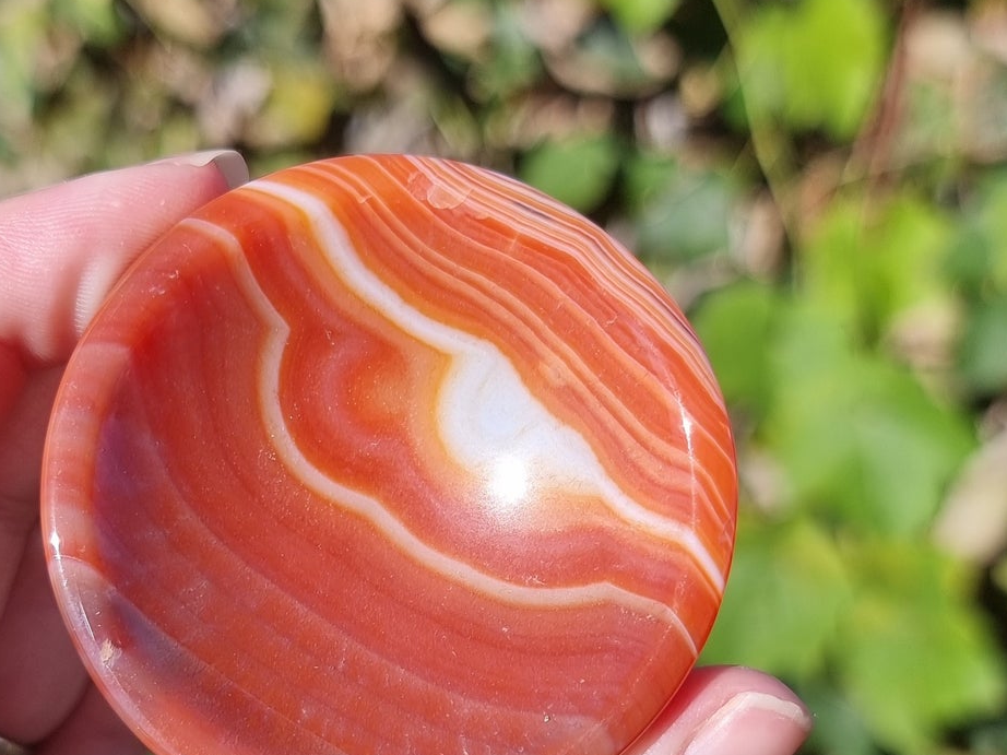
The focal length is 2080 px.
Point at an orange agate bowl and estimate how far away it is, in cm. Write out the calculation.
Location: (389, 497)
Edges: (47, 449), (730, 545)
Apparent size = √((730 - 47)² + (545 - 449)²) = 690 px
Physical size ≈ 6.1 cm
Depth = focal length × physical size / apparent size = 2080 × 6.1 / 690 = 18.4 cm
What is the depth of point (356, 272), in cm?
19.0
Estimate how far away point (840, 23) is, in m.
0.240
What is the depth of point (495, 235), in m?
0.190
